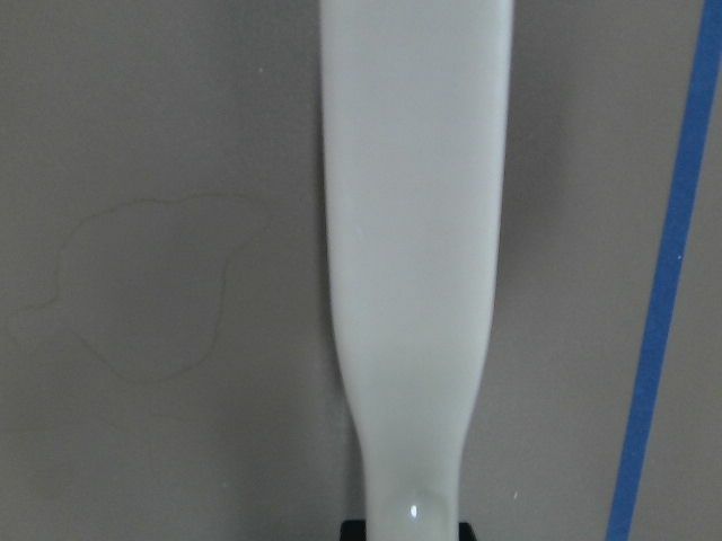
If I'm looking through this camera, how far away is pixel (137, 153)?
18.2cm

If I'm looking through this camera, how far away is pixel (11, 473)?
20.7cm

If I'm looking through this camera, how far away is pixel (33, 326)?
19.5cm

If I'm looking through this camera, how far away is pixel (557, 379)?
20.8cm

